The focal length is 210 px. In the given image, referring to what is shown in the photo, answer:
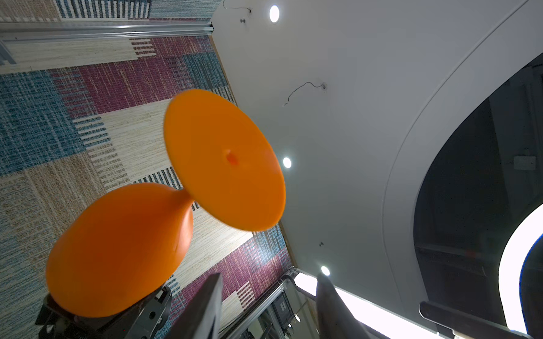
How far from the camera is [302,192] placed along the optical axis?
2460 millimetres

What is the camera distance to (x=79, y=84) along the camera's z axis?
55.6 cm

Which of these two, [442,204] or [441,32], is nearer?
[441,32]

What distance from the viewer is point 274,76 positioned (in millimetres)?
2087

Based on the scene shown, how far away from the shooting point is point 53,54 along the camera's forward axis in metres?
0.531

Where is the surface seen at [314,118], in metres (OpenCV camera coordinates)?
(0.398, -0.446, 1.920)

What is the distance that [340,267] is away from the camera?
2.469 meters

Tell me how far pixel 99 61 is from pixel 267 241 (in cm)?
81.6

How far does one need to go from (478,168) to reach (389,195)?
595mm

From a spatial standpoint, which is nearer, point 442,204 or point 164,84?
point 164,84

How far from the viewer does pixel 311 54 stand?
1.694m

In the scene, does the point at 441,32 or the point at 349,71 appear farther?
the point at 349,71

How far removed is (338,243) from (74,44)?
245.6cm

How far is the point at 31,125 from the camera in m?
0.499

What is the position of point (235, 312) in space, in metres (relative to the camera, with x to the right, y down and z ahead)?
(-0.139, 0.508, 0.785)

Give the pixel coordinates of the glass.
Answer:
(118, 248)

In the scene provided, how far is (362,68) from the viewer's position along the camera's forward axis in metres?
1.452

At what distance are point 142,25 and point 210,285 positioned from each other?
823 mm
